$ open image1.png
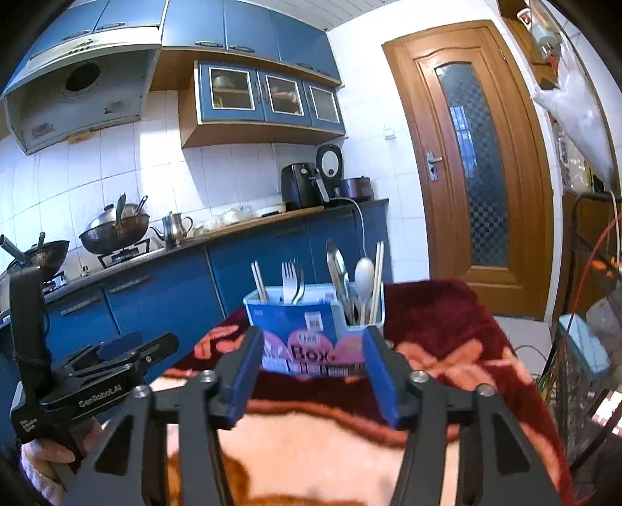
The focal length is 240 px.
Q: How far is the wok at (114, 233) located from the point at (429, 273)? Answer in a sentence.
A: A string stretched from the wok at (114, 233) to the point at (429, 273) would measure 1738 millimeters.
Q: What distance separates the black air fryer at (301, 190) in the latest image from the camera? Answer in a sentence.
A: The estimated depth of the black air fryer at (301, 190) in the latest image from the camera is 1283 millimeters.
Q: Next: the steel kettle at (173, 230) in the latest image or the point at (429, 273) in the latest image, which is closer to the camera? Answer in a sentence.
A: In the depth comparison of the steel kettle at (173, 230) in the latest image and the point at (429, 273) in the latest image, the closer one is the steel kettle at (173, 230) in the latest image.
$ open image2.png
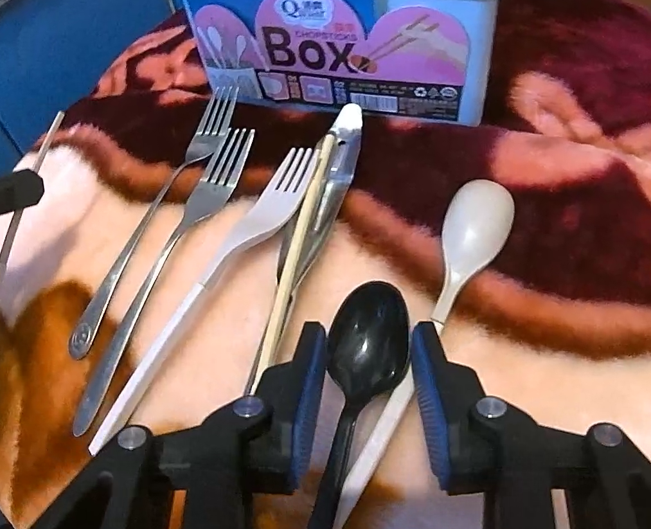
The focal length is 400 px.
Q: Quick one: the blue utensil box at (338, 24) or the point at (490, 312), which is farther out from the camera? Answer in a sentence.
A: Looking at the point at (490, 312) and the blue utensil box at (338, 24), the one further back is the blue utensil box at (338, 24).
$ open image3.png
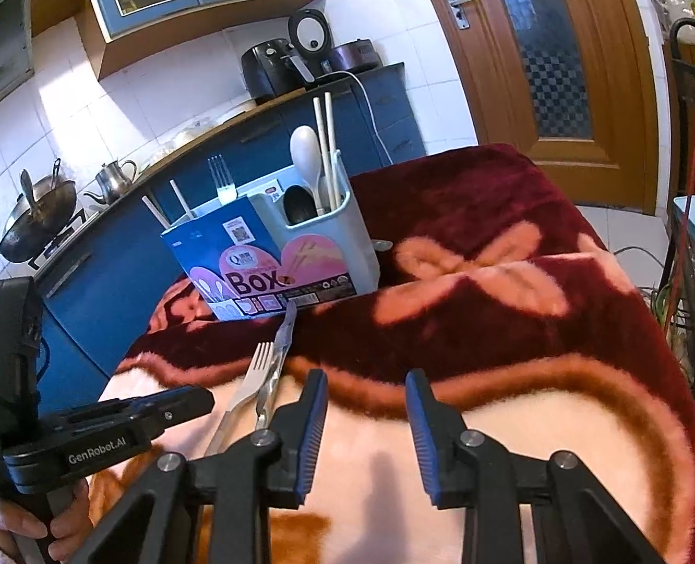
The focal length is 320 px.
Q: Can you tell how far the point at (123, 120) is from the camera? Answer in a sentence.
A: From the viewpoint of this photo, the point at (123, 120) is 913 millimeters away.
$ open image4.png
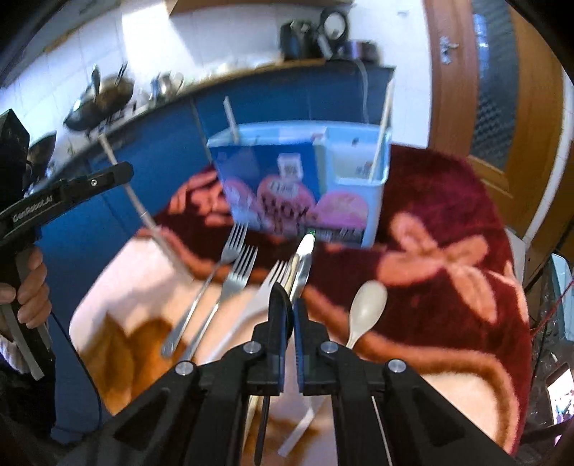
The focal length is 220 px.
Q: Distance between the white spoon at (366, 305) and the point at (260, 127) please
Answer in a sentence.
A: Taking depth into account, the white spoon at (366, 305) and the point at (260, 127) are 232 millimeters apart.
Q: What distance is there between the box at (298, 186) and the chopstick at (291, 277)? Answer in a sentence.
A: The chopstick at (291, 277) lies at a distance from the box at (298, 186) of about 84 millimeters.
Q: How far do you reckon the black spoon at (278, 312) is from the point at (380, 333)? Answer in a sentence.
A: The 3D distance between the black spoon at (278, 312) and the point at (380, 333) comes to 104 millimeters.
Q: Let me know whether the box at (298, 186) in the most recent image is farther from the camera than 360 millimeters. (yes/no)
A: No.
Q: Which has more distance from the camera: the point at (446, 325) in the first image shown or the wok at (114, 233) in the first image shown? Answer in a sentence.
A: Of the wok at (114, 233) in the first image shown and the point at (446, 325) in the first image shown, the one with the larger depth is the wok at (114, 233) in the first image shown.
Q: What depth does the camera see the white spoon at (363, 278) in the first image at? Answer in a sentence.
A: Judging by eye, the white spoon at (363, 278) in the first image is 320 millimeters from the camera.
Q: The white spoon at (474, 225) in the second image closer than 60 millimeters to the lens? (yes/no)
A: No.
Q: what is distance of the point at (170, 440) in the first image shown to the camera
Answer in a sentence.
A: The camera sees the point at (170, 440) in the first image shown at a depth of 206 millimeters.
